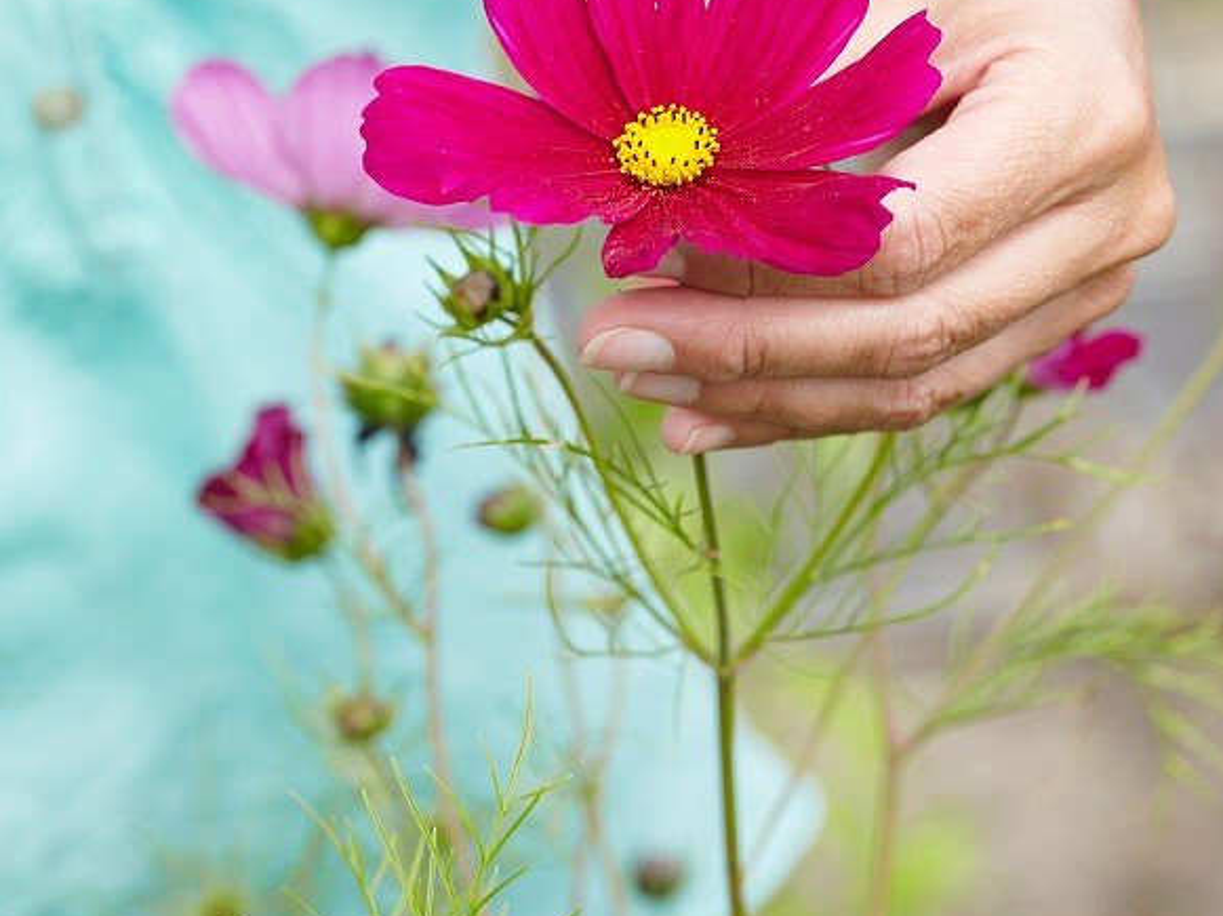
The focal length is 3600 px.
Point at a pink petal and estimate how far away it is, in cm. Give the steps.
Location: (489, 152)
Opposite edges: (367, 114), (645, 198)
Span in the image = √((645 − 367)² + (198 − 114)²) = 290 px
Actual span ≈ 4.0 cm
Depth = focal length × actual span ÷ span in the image = 3600 × 4.0 ÷ 290 = 49.7 cm
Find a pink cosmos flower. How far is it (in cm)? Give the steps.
Location: (670, 91)
Opposite edges: (377, 95), (937, 83)
Span in the image = √((937 − 377)² + (95 − 83)²) = 560 px
Actual span ≈ 7.9 cm
Depth = focal length × actual span ÷ span in the image = 3600 × 7.9 ÷ 560 = 50.8 cm
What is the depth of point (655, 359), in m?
0.513
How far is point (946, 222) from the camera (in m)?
0.521
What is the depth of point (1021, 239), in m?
0.546
